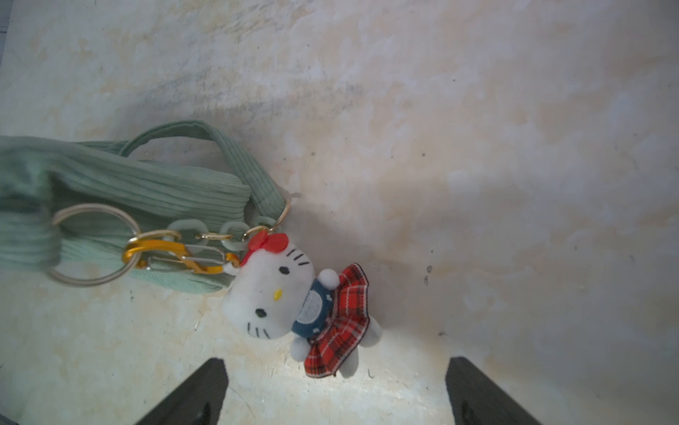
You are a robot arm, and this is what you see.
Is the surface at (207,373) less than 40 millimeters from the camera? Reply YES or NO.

NO

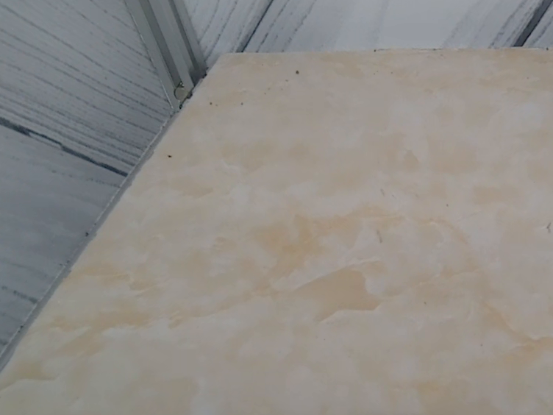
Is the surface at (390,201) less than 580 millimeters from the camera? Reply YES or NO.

YES

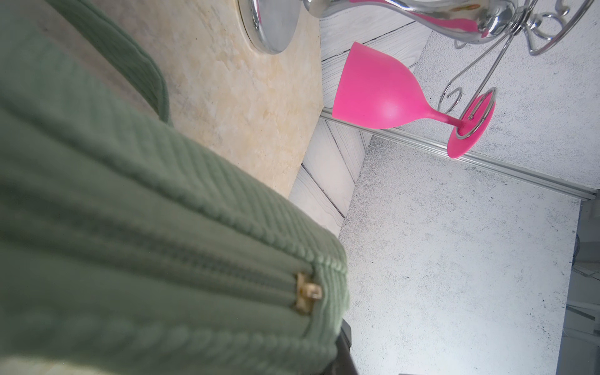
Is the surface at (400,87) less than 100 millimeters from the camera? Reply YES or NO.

NO

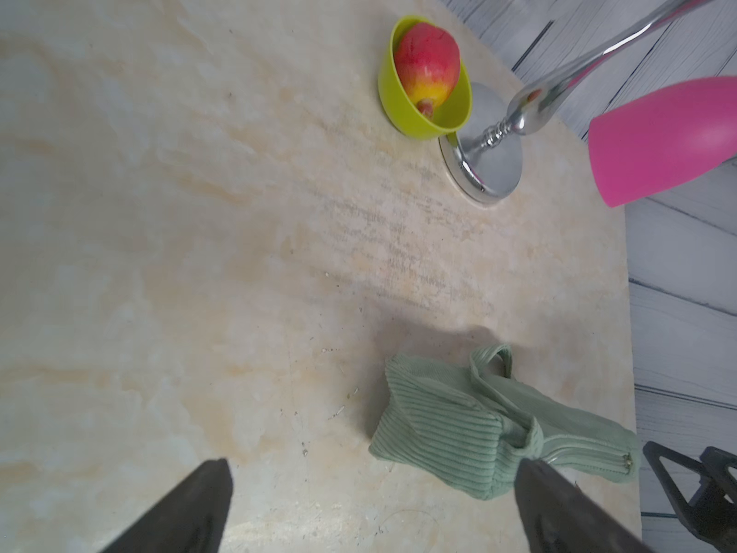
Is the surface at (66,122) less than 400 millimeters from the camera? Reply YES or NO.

YES

